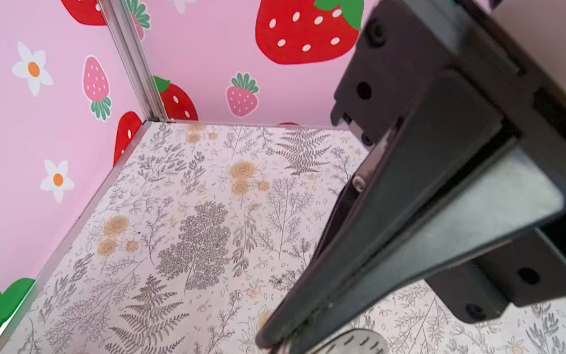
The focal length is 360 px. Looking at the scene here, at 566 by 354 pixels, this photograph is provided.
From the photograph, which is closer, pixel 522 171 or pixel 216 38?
pixel 522 171

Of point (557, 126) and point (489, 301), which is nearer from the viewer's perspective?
point (557, 126)

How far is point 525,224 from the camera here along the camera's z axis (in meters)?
0.086

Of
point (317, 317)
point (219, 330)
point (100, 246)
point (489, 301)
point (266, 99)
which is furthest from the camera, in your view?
point (266, 99)

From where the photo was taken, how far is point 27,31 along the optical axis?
52.8 centimetres

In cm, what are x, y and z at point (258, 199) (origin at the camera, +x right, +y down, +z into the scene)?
(-4.0, 3.7, 57.1)

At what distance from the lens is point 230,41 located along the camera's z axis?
2.264 feet

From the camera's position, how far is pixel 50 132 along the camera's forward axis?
55.6 centimetres

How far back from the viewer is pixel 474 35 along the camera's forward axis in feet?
0.349

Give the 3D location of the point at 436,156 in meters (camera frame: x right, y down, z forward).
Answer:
(0.038, -0.004, 0.091)

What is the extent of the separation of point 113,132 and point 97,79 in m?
0.087

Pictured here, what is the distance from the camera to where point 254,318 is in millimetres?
423

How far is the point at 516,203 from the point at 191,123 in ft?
2.309

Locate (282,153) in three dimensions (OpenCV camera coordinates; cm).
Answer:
(-0.3, -3.4, 64.6)

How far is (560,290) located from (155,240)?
1.659 ft

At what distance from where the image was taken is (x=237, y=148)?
0.667 m

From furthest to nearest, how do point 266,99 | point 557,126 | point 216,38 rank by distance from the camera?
point 266,99 → point 216,38 → point 557,126

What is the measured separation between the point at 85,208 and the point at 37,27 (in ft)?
0.832

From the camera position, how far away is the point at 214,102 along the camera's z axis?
780 mm

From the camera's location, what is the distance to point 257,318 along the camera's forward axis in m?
0.423

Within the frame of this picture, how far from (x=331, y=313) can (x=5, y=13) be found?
600 millimetres

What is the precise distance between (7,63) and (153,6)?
26.6 cm

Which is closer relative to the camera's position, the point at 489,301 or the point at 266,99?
the point at 489,301
